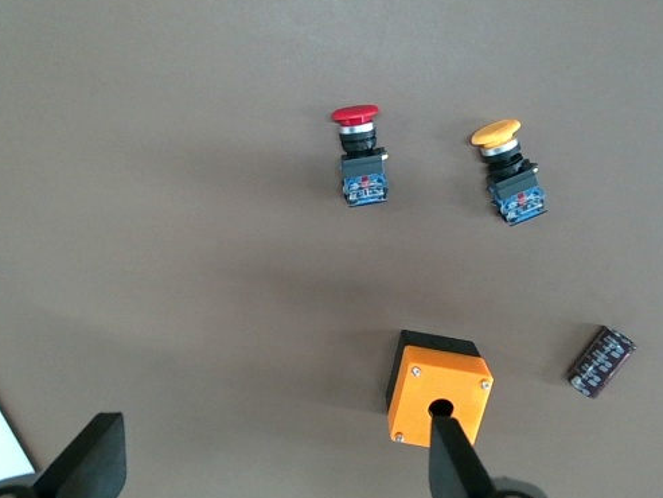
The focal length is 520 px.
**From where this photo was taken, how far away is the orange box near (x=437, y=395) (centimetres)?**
44.3cm

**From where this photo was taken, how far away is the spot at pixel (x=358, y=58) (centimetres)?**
41.9cm

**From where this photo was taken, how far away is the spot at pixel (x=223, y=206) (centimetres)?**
45.8cm

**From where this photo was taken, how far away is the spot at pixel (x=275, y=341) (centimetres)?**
49.7cm

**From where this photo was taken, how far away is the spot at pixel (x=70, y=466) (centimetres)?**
11.9cm

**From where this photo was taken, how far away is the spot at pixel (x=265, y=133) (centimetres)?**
43.9cm

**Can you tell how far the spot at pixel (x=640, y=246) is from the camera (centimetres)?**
46.4cm

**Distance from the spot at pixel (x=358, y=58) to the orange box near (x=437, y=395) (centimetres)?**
28.7cm

